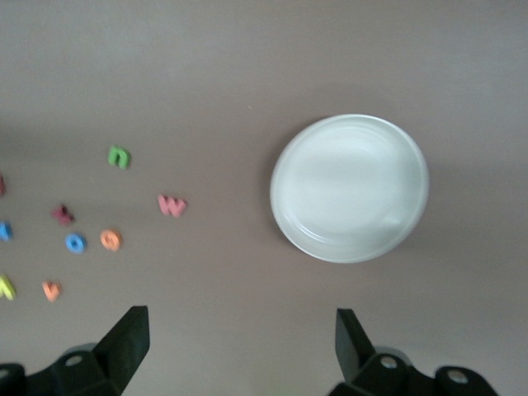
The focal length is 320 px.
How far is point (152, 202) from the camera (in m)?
0.445
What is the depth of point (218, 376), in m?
0.544
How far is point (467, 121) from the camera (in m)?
0.401
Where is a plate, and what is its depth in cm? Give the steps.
Pixel: (349, 191)
Opposite edges: (271, 188), (427, 188)
Span in pixels = 427 - 271 = 156 px
Real span: about 20.0 cm
Distance from the camera = focal length * real span / span in pixels = 320 * 20.0 / 156 = 41.0 cm
